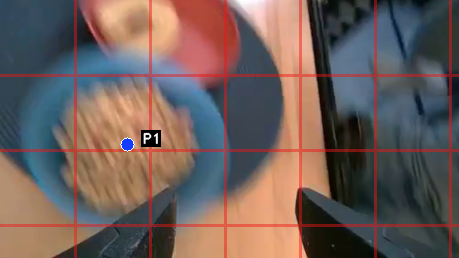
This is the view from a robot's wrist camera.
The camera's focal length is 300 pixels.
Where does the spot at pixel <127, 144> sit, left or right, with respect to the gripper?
Left
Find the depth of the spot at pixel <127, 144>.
11.0 inches
